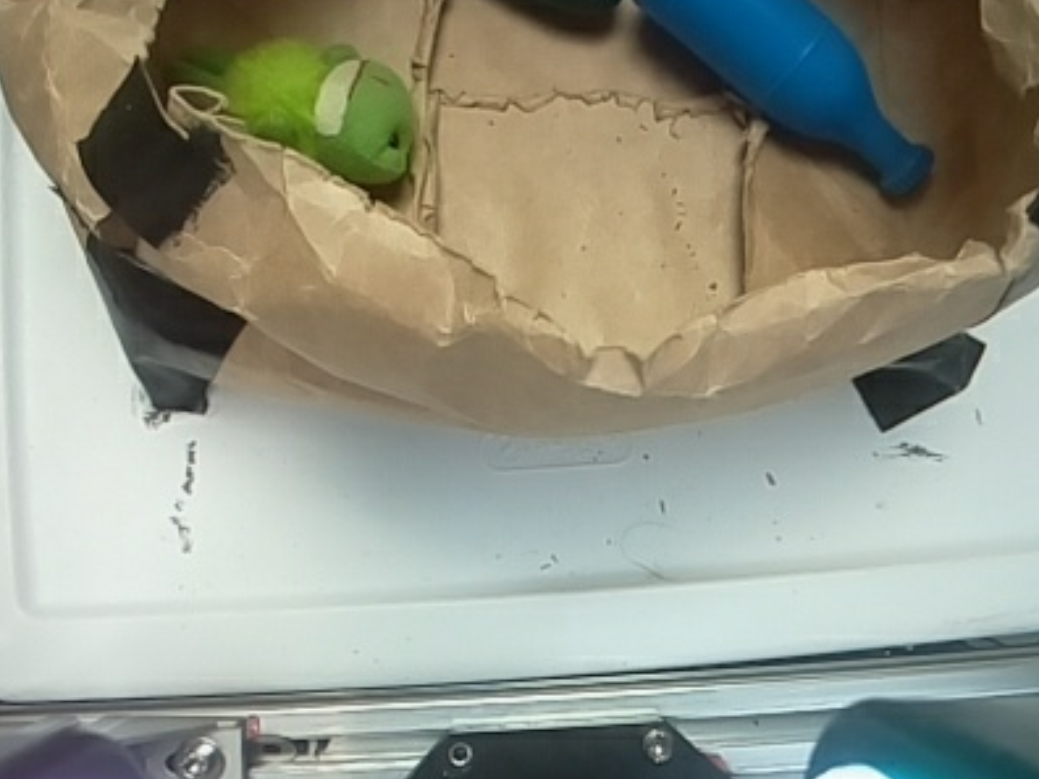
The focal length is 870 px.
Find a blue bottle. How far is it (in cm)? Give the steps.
Pixel: (767, 40)
Endpoints: (754, 105), (830, 18)
Span in pixels = √((830 - 754)² + (105 - 18)²) = 116 px
True span ≈ 3.3 cm
Distance from the camera = focal length × true span / span in pixels = 870 × 3.3 / 116 = 24.8 cm
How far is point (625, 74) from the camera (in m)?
0.290
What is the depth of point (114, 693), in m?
0.285
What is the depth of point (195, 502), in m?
0.287
